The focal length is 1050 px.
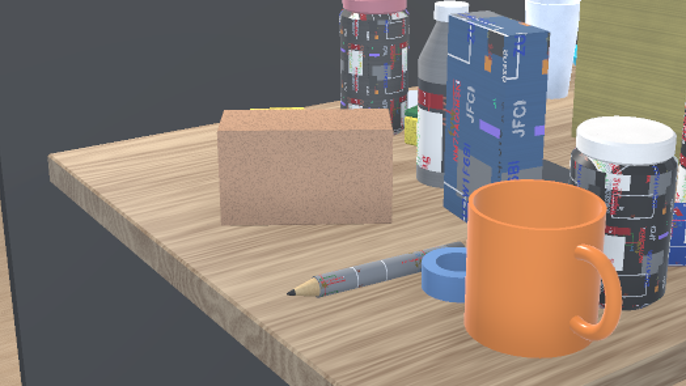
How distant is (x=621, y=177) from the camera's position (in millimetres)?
676

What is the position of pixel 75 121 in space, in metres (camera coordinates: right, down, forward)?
(-0.294, -0.080, 1.174)

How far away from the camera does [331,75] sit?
4.410 ft

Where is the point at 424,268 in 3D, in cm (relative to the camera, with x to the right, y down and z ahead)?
(5.8, 5.3, 74.0)

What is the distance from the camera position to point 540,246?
632mm

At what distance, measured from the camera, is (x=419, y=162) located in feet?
3.106

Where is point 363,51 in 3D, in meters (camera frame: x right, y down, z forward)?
(0.020, -0.140, 1.036)

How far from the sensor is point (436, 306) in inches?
28.55

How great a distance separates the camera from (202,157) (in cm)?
101.8

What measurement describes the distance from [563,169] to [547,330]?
1.090 feet

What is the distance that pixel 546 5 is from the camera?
1.159 meters

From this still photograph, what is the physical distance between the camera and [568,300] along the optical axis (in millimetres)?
647

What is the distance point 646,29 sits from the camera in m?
0.978
